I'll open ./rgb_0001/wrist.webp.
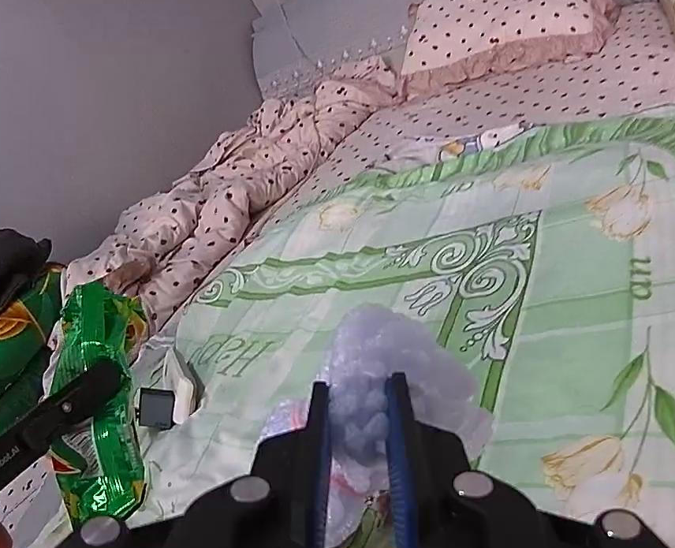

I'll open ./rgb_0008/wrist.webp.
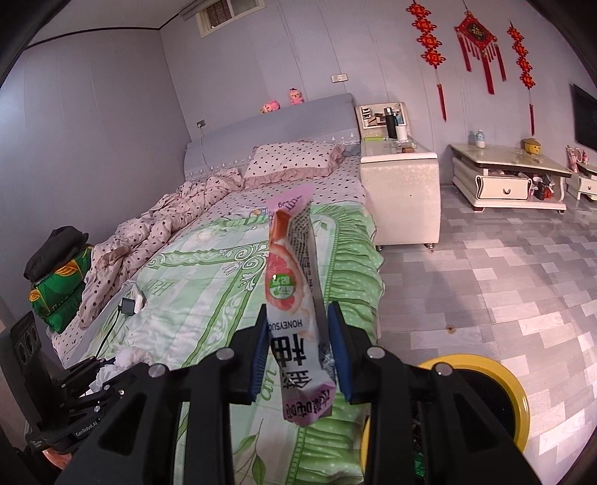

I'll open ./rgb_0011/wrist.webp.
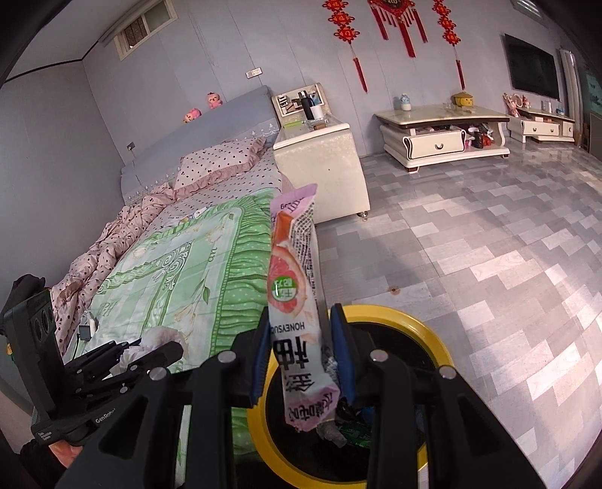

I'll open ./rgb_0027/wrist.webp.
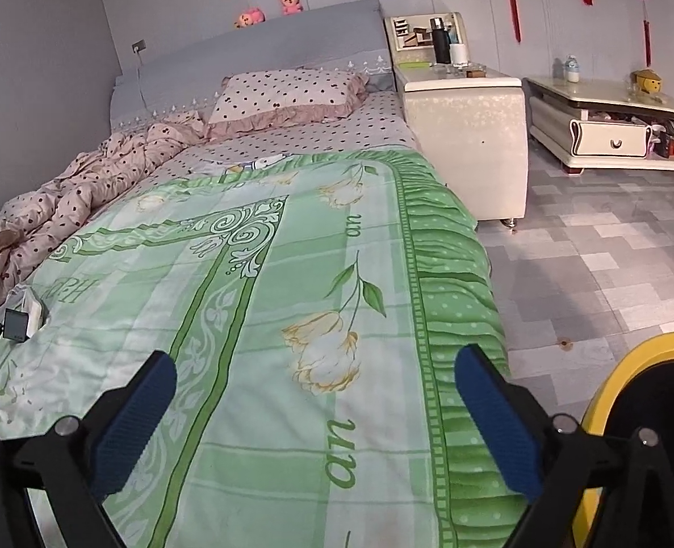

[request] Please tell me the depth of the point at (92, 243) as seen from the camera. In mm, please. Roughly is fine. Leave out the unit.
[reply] 731
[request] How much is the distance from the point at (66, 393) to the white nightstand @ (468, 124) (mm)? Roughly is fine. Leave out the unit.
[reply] 1321
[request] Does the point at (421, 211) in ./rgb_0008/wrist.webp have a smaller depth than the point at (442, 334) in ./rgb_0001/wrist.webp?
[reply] nope
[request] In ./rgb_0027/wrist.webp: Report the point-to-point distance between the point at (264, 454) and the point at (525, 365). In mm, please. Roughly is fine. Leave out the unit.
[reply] 803
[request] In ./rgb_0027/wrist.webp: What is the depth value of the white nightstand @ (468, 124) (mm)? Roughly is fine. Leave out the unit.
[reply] 1093
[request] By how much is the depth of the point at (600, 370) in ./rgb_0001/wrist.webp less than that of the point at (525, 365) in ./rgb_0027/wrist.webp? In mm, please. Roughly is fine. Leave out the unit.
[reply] 446
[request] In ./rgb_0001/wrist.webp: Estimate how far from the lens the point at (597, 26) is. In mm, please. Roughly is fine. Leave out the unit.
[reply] 1161
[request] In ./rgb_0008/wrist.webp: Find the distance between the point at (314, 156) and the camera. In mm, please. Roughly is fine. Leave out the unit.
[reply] 1596
